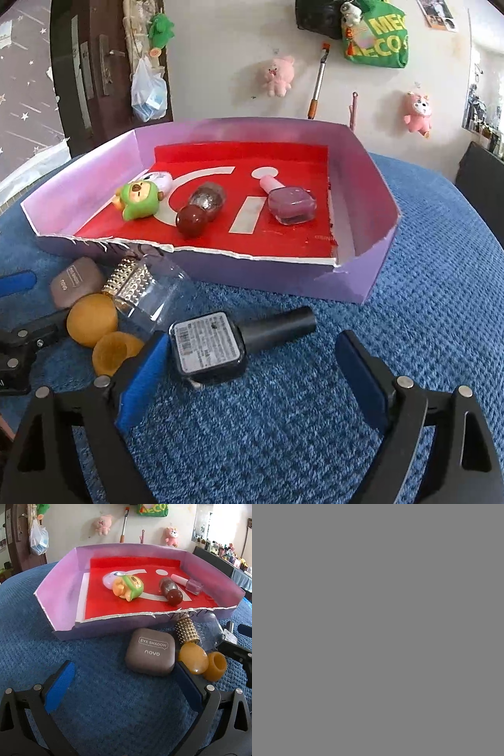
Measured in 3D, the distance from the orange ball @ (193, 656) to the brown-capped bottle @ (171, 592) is 110 millimeters.
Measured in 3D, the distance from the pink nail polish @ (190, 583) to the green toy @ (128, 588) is 146 millimeters.
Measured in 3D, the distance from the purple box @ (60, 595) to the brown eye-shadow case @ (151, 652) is 135 millimeters.
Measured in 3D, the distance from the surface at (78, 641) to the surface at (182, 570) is 333 millimeters.
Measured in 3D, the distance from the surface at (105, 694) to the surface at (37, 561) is 1126 millimeters.
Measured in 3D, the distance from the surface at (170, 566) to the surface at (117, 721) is 366 millimeters.
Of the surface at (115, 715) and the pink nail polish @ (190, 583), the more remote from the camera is the pink nail polish @ (190, 583).
